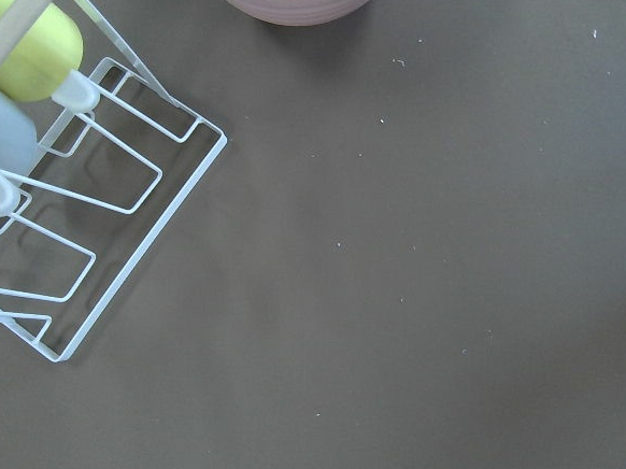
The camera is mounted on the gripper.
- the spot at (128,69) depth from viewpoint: 44.1 cm
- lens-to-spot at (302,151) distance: 42.2 cm
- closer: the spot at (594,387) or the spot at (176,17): the spot at (594,387)
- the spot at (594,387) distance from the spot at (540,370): 4.1 cm
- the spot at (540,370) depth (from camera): 38.0 cm
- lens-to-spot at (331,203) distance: 41.3 cm
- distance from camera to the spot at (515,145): 41.1 cm
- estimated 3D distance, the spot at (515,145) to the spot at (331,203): 15.8 cm
